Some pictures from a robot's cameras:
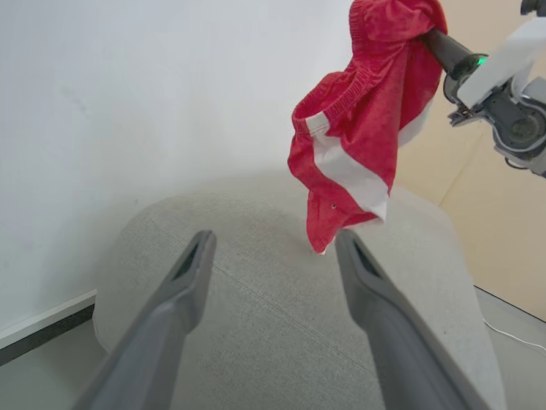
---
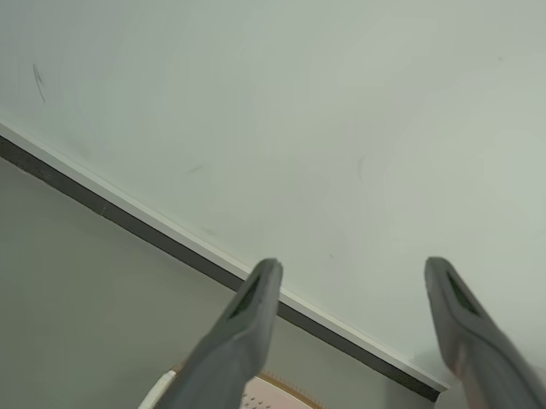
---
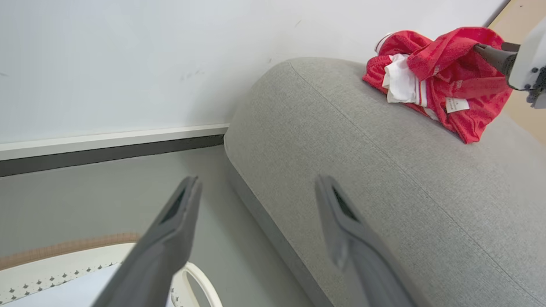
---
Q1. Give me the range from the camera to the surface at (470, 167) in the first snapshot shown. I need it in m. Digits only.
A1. 1.181

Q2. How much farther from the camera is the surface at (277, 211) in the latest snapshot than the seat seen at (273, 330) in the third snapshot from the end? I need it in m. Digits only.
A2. 0.172

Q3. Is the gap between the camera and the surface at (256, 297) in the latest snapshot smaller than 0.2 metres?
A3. no

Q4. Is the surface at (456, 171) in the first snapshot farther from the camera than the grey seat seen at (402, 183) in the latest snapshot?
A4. yes

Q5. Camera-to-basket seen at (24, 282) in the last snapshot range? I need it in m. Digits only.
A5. 0.268

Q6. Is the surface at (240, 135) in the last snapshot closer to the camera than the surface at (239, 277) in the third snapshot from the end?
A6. no

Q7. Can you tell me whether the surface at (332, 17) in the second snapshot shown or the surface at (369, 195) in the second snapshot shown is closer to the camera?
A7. surface at (332, 17) in the second snapshot shown

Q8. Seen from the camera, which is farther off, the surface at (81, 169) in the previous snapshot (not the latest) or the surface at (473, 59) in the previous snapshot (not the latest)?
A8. surface at (81, 169) in the previous snapshot (not the latest)

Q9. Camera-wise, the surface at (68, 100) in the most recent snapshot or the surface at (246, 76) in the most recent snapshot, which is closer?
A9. surface at (68, 100) in the most recent snapshot

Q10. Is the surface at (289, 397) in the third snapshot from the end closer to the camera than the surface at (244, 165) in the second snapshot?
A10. yes

